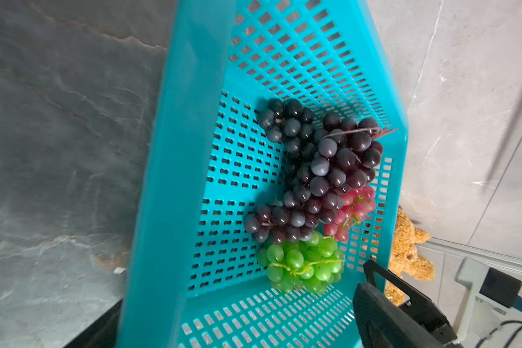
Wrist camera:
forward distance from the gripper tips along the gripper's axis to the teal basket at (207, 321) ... 3.5 cm
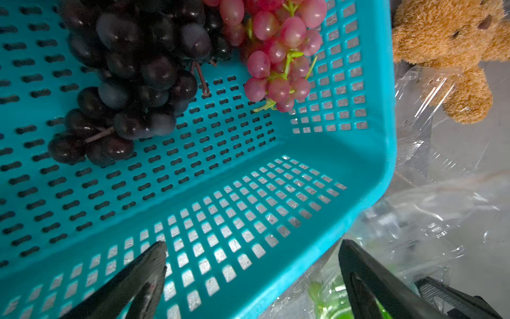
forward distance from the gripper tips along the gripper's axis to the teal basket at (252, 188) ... 6.5 cm
